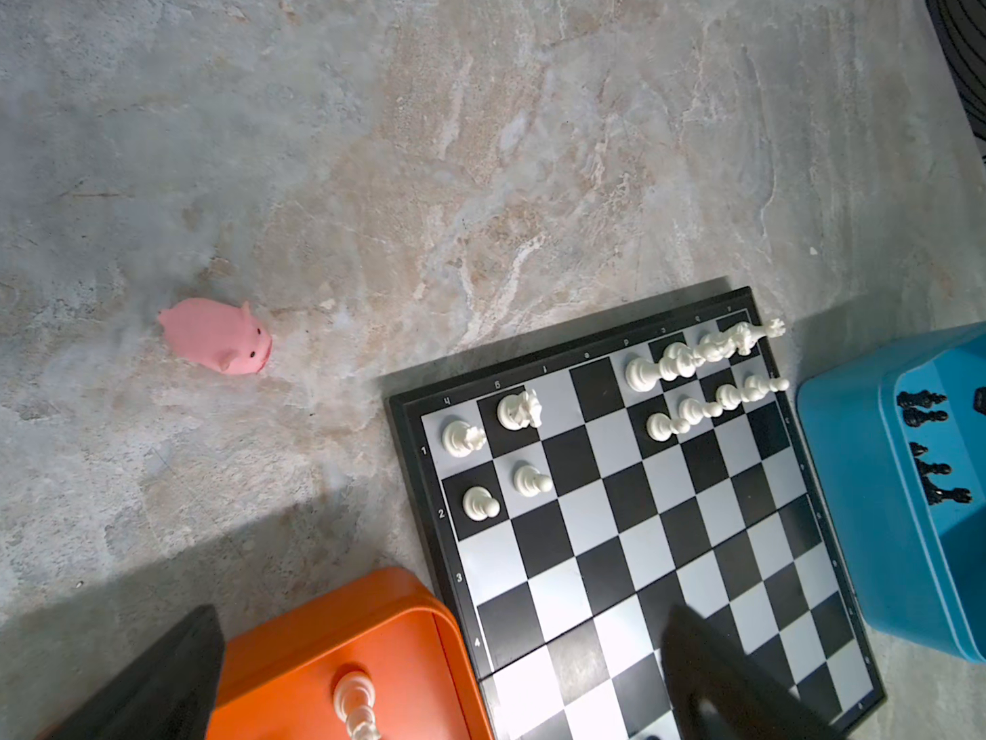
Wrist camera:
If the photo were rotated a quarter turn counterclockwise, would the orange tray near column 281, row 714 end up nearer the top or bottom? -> Bottom
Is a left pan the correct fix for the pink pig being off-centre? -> Yes
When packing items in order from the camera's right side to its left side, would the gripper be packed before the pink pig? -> Yes
